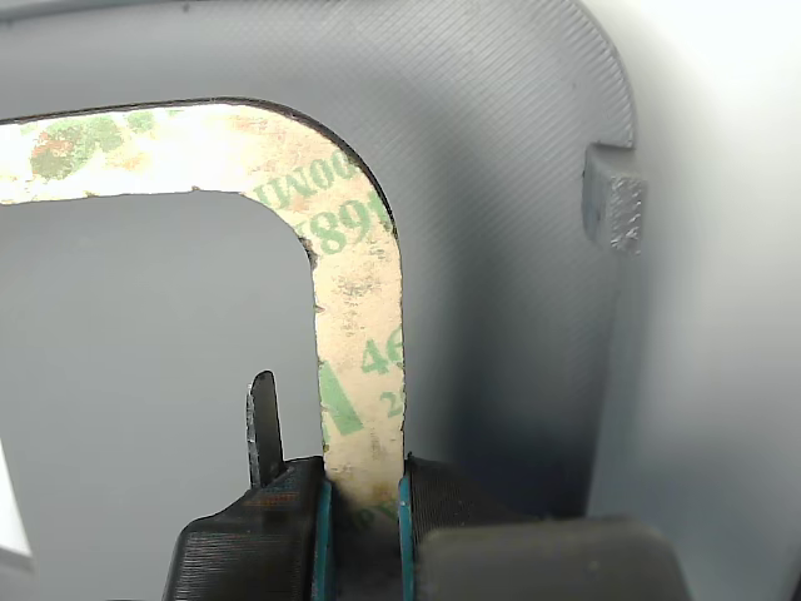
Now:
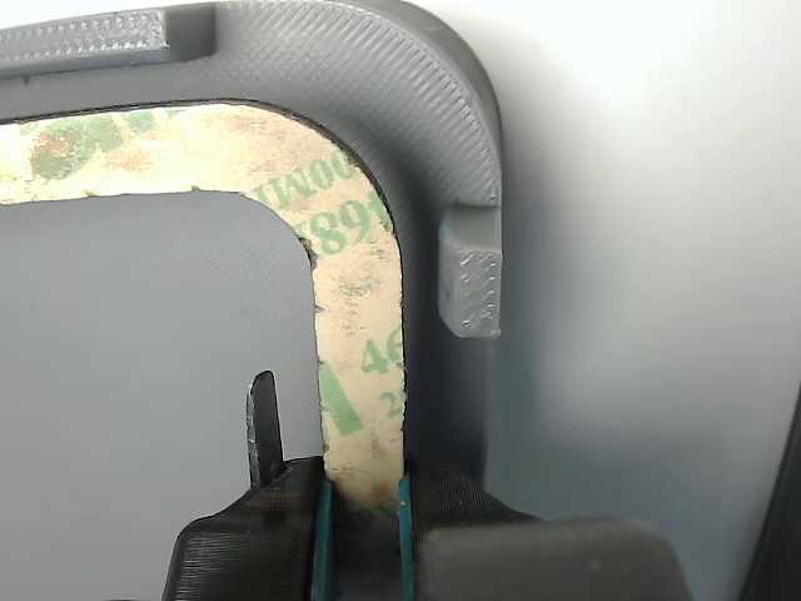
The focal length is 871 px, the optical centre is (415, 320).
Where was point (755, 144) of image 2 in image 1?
out of view
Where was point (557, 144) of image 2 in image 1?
[669, 107]
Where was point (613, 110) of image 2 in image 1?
[719, 80]
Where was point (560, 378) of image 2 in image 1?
[663, 327]
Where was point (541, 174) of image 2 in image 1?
[654, 134]
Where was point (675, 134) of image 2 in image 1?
[772, 105]
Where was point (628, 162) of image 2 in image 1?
[731, 127]
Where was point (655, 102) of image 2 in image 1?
[755, 74]
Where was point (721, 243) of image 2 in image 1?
out of view
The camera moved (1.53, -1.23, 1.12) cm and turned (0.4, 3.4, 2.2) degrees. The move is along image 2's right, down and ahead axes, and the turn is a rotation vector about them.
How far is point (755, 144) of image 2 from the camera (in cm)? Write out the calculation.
In image 1: out of view, so can't triangulate
Depth by eye ≈ 17.0 cm
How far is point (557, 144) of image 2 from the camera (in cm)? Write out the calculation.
In image 1: (669, 107)
Lens distortion: too large to triangulate
Depth by eye ≈ 17.4 cm
